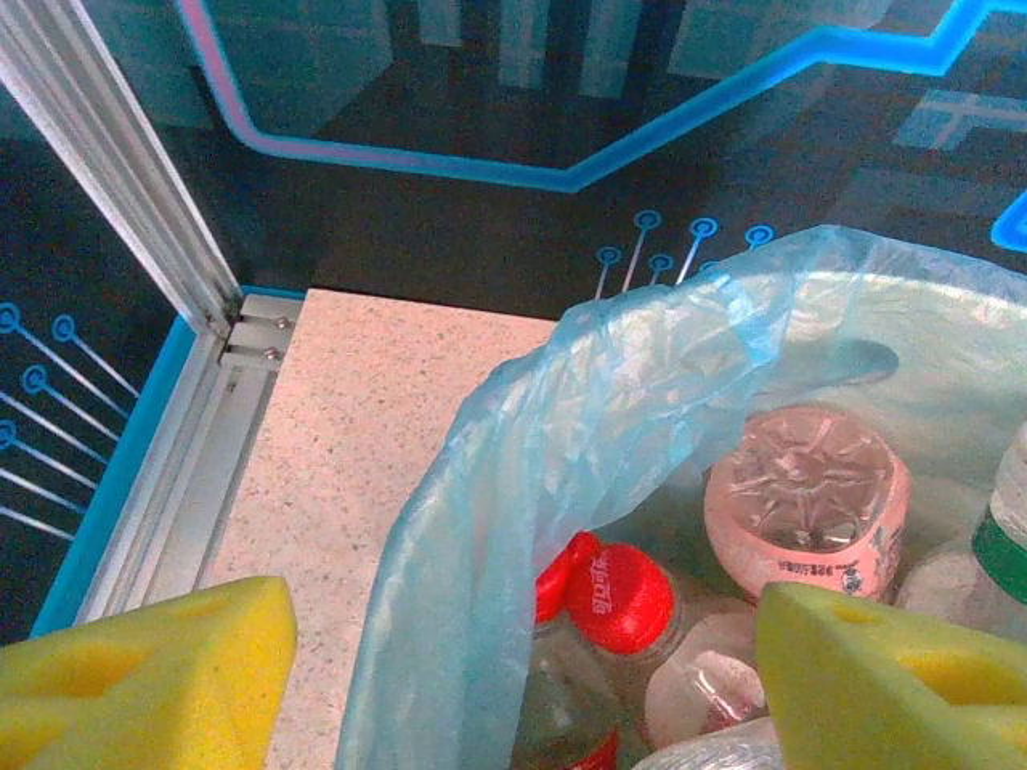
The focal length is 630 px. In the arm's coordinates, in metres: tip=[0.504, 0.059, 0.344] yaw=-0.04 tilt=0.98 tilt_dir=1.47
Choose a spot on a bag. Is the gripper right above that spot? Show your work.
Bag: at (735, 344)
Spot straight below the gripper: (480, 701)
Error right in the picture ≈ 0.061 m
Error up in the picture ≈ 0.077 m
Picture right, in the arm's axes = (cos(yaw), sin(yaw)) = (cos(-0.04), sin(-0.04)) = (0.999, -0.040)
Picture up, in the arm's axes = (-sin(yaw), cos(yaw)) = (0.040, 0.999)
Move = error right × picture right + error up × picture up = 0.061 × (0.999, -0.040) + 0.077 × (0.040, 0.999) = (0.064, 0.074) m
New position = tip + move = (0.504, 0.059) + (0.064, 0.074) = (0.568, 0.133) m
Distance to move = √(0.064² + 0.074²) = 0.098 m
Lined up (within 0.02 m)? 0.098 ≥ 0.02, so no
